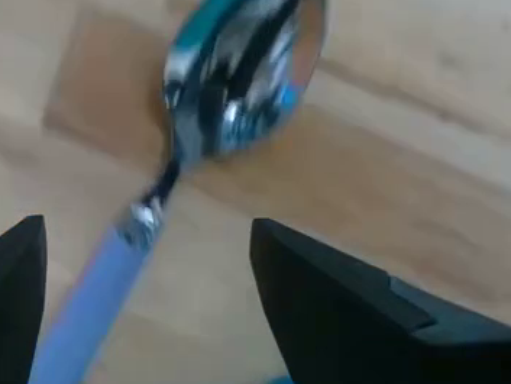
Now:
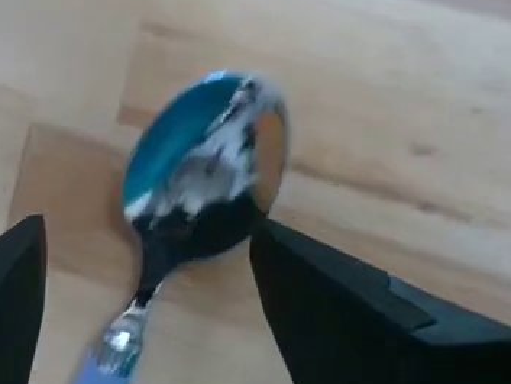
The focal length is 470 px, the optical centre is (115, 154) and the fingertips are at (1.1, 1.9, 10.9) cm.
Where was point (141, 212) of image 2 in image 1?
[177, 100]
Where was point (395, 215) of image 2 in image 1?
[413, 120]
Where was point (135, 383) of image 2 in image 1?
[151, 262]
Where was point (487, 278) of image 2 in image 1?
[489, 189]
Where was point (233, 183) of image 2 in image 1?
[265, 77]
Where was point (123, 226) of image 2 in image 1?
[161, 113]
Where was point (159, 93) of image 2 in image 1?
out of view
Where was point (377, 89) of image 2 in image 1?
out of view
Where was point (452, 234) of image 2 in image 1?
[463, 143]
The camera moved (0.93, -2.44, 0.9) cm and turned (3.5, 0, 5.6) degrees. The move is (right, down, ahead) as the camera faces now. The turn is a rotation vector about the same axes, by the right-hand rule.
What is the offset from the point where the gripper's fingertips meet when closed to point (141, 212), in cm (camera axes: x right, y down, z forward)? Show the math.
Same point in image 1: (177, 100)
Lens distortion: small
Corrected for the turn = (177, 100) rotated by (-3.5, 0, -5.6) degrees = (173, 123)
Parallax in y = 123 - 212 = -89 px
Pixels from centre = 123 - 154 = -31 px
Depth = (focal length × move down - pixels from centre × move ahead) / parallax = (470 × (-2.44) - (-31) × 0.9) / (-89) = (-1146.8 - (-27.9)) / (-89) = -1118.9 / (-89) = 12.6 cm
Right of the camera = (x - centre x) × depth / focal length = (141 - 115) × 12.6 / 470 = 0.7 cm
Down from the camera = (y - centre y) × depth / focal length = (212 - 154) × 12.6 / 470 = 1.6 cm
Offset = (right, down, depth) - fingertips = (0.7, 1.6, 12.6) - (1.1, 1.9, 10.9) = (-0.4, -0.3, 1.7) cm
Between the fingers? no
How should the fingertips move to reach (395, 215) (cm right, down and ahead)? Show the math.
Same point in image 1: (413, 120)
Lens distortion: small
Corrected for the turn = (413, 120) rotated by (-3.5, 0, -5.6) degrees = (408, 120)
Parallax in y = 120 - 215 = -95 px
Pixels from centre = 120 - 154 = -34 px
Depth = (focal length × move down - pixels from centre × move ahead) / parallax = (470 × (-2.44) - (-34) × 0.9) / (-95) = (-1146.8 - (-30.6)) / (-95) = -1116.2 / (-95) = 11.7 cm
Right of the camera = (x - centre x) × depth / focal length = (395 - 115) × 11.7 / 470 = 7.0 cm
Down from the camera = (y - centre y) × depth / focal length = (215 - 154) × 11.7 / 470 = 1.5 cm
Offset = (right, down, depth) - fingertips = (7.0, 1.5, 11.7) - (1.1, 1.9, 10.9) = (5.9, -0.4, 0.8) cm
Between the fingers? no
